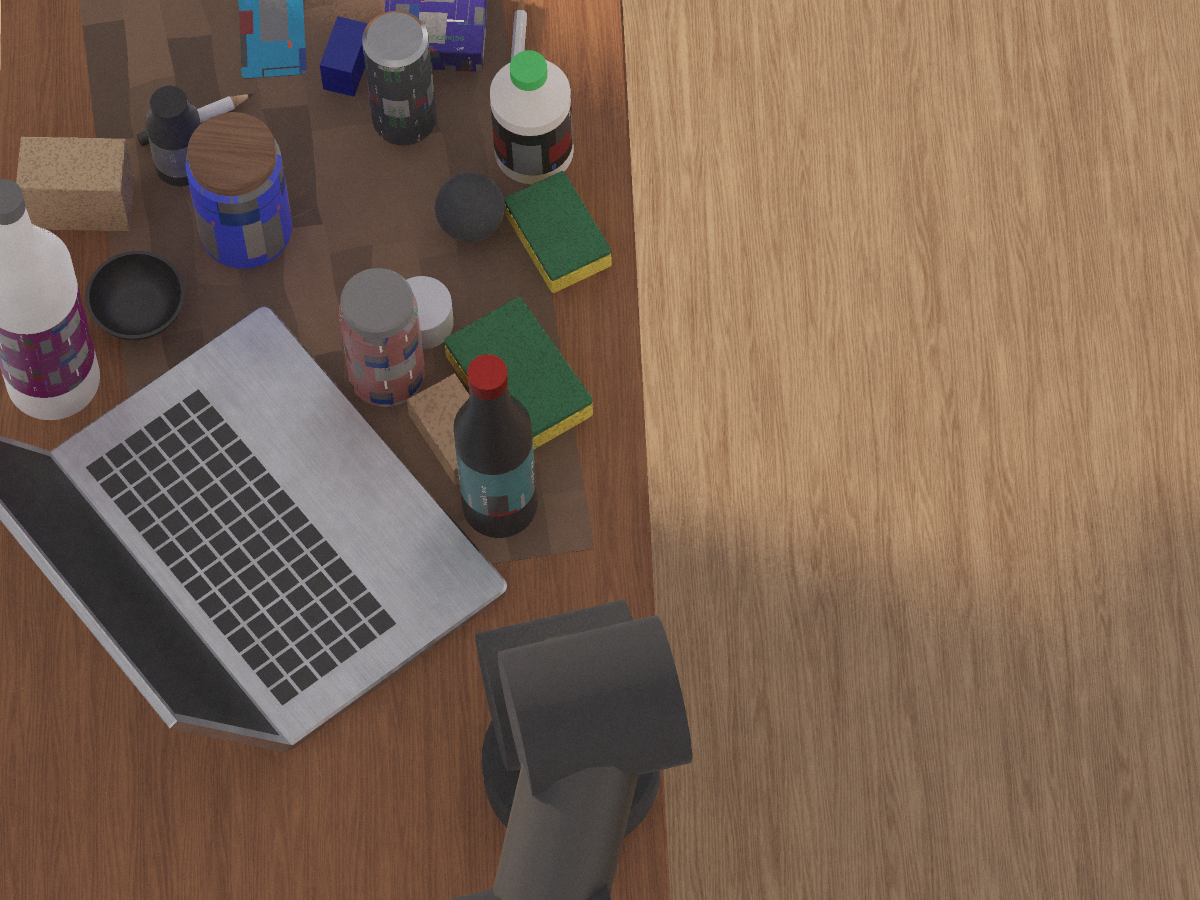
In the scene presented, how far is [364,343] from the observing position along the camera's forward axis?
371.1 cm

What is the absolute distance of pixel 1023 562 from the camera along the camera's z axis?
465.4cm

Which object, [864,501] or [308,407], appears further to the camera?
[864,501]

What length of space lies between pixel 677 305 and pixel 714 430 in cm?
14.5

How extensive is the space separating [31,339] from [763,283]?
1.265 m

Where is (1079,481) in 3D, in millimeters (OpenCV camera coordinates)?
(473, 31, 4691)

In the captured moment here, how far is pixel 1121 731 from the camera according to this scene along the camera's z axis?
4.573 meters

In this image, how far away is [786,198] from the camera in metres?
4.838

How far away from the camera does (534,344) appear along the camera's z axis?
3802 mm

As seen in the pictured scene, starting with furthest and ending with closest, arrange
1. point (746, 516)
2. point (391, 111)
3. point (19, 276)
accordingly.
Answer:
point (746, 516), point (391, 111), point (19, 276)

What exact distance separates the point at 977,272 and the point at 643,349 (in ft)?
1.140

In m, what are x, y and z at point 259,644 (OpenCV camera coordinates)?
(-0.266, 0.152, 3.710)

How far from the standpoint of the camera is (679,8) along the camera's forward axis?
4939 millimetres

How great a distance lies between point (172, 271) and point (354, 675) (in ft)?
1.259

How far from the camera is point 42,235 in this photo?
3632 mm

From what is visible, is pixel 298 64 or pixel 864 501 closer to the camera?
pixel 298 64

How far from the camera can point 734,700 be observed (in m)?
4.596

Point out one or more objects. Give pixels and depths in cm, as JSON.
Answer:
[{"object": "bottle", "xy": [494, 453], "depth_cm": 362.9}, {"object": "sponge", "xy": [558, 231], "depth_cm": 384.8}]
